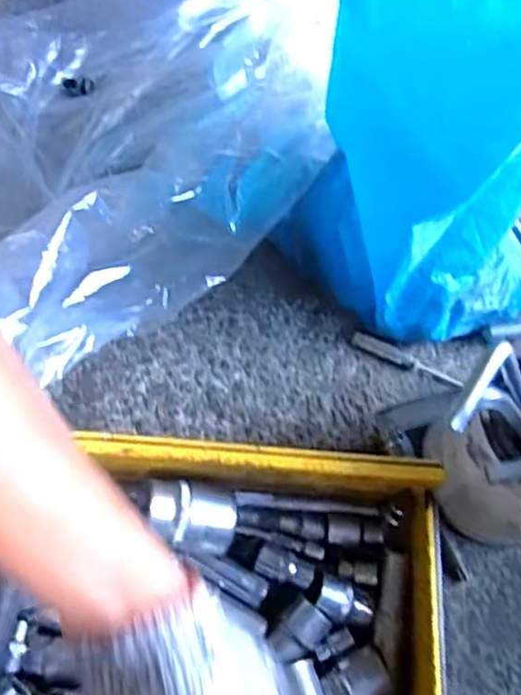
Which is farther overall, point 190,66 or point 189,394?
point 190,66

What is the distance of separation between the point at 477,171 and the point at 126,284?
25.3 cm

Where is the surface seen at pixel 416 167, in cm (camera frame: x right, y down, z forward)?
(9.7, -11.3, 42.3)

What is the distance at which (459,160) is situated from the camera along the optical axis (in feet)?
1.29

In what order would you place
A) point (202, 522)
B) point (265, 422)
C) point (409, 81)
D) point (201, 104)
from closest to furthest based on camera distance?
point (409, 81) < point (202, 522) < point (265, 422) < point (201, 104)

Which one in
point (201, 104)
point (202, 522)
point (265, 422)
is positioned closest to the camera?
point (202, 522)

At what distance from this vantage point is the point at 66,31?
659 mm

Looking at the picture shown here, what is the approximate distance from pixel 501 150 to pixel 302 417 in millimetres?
246

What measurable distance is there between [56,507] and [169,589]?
0.06m

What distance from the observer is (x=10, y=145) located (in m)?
0.60

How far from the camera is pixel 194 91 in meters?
0.63

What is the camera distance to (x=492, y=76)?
34.3 centimetres

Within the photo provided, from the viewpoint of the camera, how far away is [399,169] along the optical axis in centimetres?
43.5

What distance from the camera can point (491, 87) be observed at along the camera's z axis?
1.145 ft

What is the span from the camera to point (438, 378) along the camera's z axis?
1.804 ft

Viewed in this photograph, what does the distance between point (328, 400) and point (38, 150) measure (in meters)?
0.34

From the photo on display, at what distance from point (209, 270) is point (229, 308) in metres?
0.05

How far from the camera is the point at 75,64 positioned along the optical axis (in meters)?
0.65

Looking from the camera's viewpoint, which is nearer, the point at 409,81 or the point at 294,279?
the point at 409,81

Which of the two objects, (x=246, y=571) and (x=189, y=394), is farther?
(x=189, y=394)

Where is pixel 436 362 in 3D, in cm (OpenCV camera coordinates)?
(14.0, 1.1, 55.2)

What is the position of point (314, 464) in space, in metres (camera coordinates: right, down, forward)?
(0.033, 0.071, 0.430)

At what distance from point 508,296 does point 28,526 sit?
408 mm
